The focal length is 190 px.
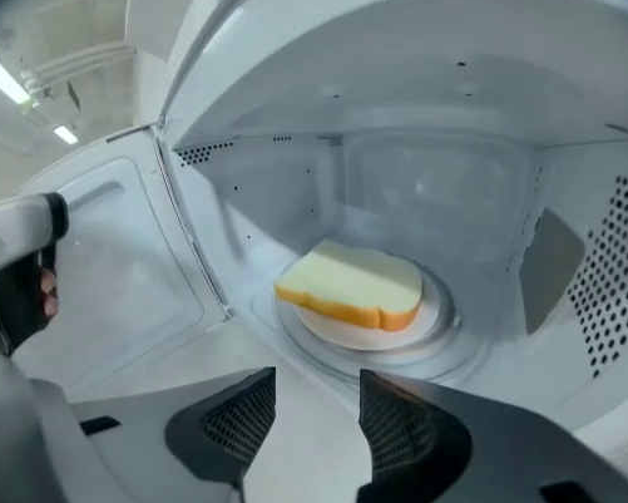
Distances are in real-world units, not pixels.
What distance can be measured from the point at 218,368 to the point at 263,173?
248mm

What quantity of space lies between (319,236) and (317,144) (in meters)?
0.151

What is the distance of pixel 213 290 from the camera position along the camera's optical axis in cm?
22.7

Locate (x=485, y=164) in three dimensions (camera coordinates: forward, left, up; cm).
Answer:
(17.8, -21.0, 11.5)

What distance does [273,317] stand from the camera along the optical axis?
0.212 m

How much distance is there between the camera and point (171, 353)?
0.195 metres

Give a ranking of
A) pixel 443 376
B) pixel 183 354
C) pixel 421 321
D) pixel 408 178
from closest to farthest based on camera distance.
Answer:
pixel 443 376
pixel 421 321
pixel 183 354
pixel 408 178

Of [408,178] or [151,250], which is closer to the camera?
[151,250]

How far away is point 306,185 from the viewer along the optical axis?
0.296 m

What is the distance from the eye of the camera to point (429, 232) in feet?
0.886

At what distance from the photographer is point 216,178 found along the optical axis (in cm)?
18.9

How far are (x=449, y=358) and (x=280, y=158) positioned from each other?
296 mm

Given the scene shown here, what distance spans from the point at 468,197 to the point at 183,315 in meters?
0.403

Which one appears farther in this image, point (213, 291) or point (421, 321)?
point (213, 291)

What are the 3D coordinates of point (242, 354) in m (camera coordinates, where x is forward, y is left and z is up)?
(0.210, 0.092, -0.127)

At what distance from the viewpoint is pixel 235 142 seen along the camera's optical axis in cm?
18.7

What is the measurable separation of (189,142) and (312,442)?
0.285 metres

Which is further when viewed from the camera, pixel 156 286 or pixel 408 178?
pixel 408 178

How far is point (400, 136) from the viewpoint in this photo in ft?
0.774

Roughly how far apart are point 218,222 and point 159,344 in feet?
0.561

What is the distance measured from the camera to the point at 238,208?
8.75 inches

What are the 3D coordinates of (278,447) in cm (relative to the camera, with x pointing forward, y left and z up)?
(11.6, 3.4, -17.2)

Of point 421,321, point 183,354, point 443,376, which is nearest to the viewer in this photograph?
point 443,376
